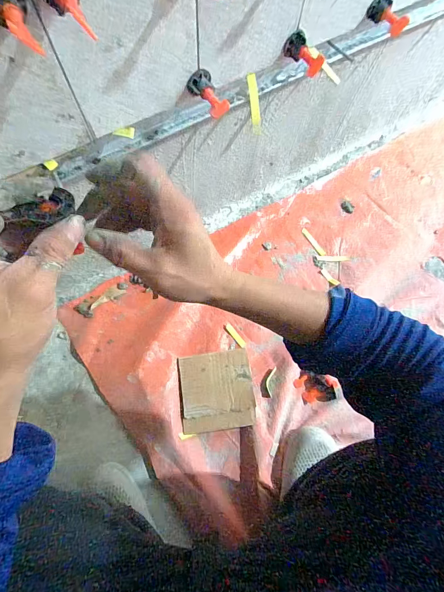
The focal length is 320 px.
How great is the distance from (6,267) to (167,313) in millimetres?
501

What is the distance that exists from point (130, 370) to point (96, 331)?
115 mm

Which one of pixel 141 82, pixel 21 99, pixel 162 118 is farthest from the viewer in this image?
pixel 162 118

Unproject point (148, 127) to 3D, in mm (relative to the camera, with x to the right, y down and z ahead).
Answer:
(-103, -237, 441)

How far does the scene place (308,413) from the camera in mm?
666

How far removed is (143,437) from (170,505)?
128mm

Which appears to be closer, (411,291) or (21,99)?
(21,99)

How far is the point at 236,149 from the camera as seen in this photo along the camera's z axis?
59.7 cm

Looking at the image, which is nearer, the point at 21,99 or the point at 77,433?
the point at 21,99

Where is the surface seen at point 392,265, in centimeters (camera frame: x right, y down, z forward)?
(40.9, -7.4, 75.9)

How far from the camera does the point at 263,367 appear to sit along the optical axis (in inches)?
26.43

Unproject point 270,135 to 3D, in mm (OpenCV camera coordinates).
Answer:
(96, -316, 620)

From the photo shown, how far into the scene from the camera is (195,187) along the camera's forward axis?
0.628m

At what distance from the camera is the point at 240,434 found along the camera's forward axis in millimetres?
630

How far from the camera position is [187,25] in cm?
33.3

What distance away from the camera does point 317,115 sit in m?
0.664

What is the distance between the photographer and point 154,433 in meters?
0.618

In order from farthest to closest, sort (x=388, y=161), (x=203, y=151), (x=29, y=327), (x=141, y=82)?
(x=388, y=161)
(x=203, y=151)
(x=141, y=82)
(x=29, y=327)

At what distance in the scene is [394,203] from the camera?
2.725ft

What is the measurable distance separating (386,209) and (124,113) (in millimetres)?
704

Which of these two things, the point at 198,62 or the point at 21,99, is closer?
the point at 21,99

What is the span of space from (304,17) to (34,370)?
2.484ft

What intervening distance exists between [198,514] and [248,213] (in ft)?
2.155
